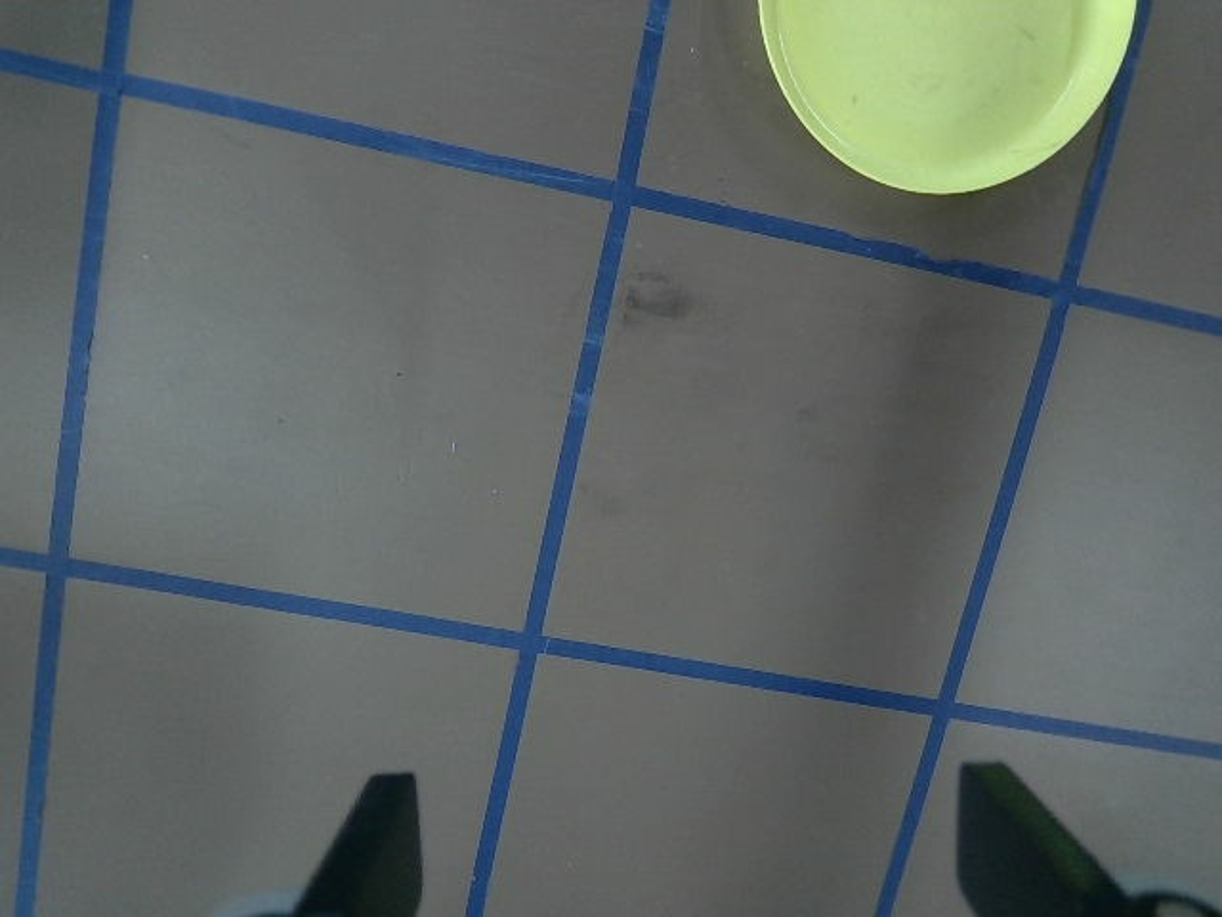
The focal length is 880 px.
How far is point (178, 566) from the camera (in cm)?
45.4
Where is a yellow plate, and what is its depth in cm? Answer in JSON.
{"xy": [946, 86], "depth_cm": 43.4}
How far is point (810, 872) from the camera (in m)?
0.52
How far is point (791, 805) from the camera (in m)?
0.51
